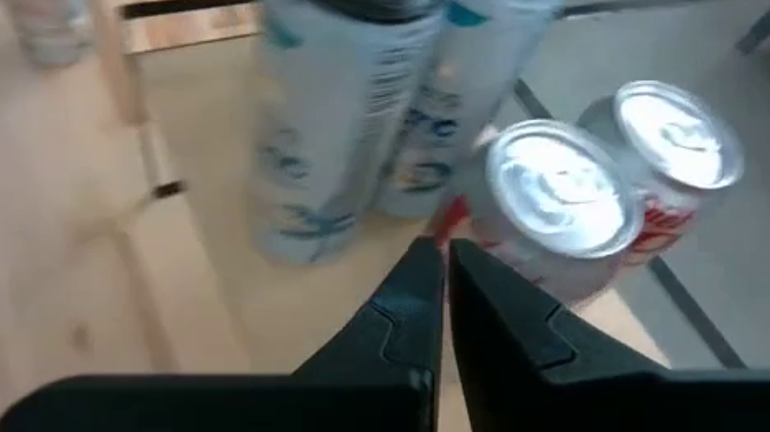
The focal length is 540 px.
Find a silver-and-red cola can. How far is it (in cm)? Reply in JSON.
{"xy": [673, 145], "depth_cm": 20.5}
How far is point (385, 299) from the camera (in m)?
0.08
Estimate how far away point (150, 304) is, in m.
0.38
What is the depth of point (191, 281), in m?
0.39
